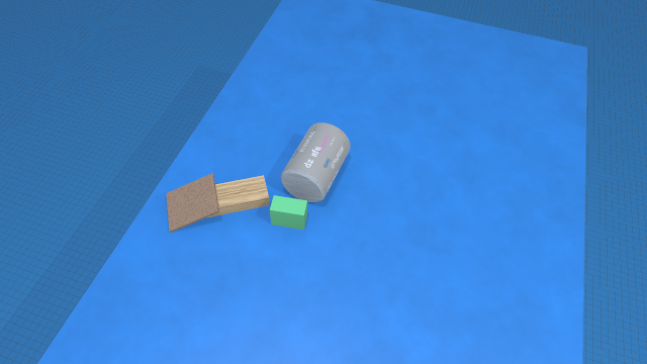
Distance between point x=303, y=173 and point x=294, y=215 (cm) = 6.3 centimeters
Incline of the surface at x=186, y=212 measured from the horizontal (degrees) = 21 degrees
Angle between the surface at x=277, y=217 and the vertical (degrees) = 0 degrees
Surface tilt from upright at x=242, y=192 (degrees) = 90 degrees
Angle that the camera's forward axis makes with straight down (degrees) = 36 degrees
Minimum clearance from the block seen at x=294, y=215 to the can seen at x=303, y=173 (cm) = 1.9 centimeters
